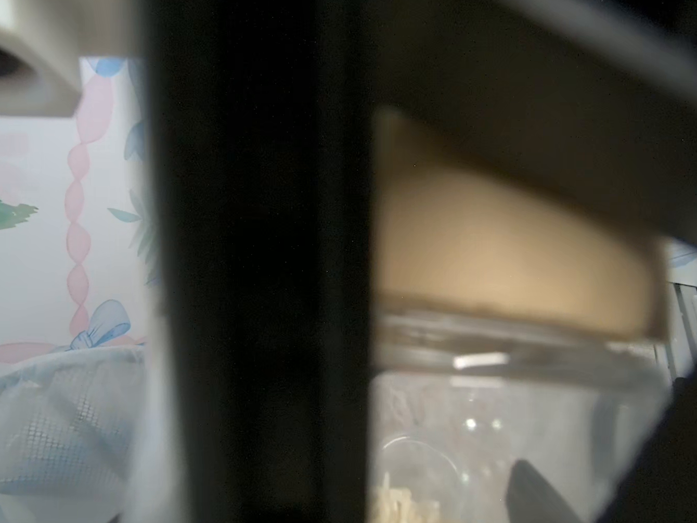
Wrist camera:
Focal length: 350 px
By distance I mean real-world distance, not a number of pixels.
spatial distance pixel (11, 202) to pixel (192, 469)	52.0 centimeters
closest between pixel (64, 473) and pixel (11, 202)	pixel (64, 473)
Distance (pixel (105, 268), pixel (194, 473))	56.2 centimeters
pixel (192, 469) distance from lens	6.4 centimeters
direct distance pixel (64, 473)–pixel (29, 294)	31.8 centimeters
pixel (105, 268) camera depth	51.9 centimeters
